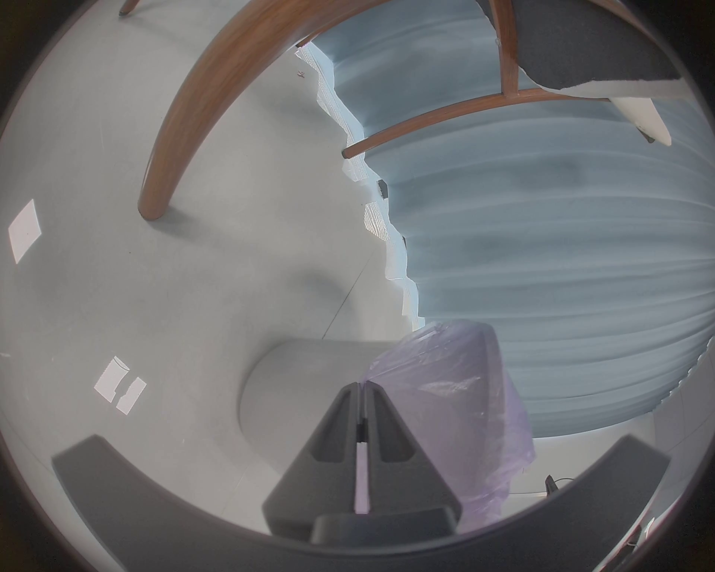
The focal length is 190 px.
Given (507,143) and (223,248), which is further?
(507,143)

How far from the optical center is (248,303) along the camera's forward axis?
216 millimetres

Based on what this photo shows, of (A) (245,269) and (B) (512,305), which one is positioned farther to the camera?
(B) (512,305)

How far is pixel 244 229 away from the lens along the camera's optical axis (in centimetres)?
21.7

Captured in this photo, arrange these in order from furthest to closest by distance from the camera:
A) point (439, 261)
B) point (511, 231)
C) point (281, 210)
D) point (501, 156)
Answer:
point (439, 261) > point (511, 231) > point (501, 156) > point (281, 210)

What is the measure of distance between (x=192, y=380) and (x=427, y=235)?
2.080 feet

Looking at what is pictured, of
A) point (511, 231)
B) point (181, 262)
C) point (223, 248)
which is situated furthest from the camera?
point (511, 231)

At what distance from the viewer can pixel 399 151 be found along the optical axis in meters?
0.411

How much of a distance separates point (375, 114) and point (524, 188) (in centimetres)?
43.8

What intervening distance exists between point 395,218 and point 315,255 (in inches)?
12.50

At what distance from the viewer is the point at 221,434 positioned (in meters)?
0.160

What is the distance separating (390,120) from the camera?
0.420 metres

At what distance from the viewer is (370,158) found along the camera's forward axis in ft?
1.448

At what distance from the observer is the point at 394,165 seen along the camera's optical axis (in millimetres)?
459

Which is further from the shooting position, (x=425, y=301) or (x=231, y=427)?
(x=425, y=301)

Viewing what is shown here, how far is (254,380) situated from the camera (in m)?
0.199

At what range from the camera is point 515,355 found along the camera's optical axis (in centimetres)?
70.0

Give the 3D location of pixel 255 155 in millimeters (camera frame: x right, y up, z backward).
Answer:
(-147, 188, -226)

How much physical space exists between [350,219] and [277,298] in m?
0.264

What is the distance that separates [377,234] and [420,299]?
36.7 centimetres

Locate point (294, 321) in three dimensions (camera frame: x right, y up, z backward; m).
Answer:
(-0.093, -0.052, -0.274)

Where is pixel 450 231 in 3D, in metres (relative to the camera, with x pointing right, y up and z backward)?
(0.279, 0.161, -0.531)

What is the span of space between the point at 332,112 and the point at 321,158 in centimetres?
19.0
